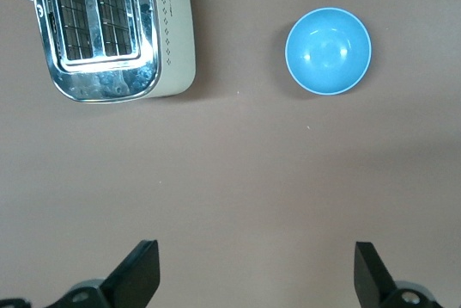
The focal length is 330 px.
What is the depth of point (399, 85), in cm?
57.6
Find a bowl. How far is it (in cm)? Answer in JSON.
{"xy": [329, 46], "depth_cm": 55.7}
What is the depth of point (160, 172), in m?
0.626
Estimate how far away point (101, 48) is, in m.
0.430
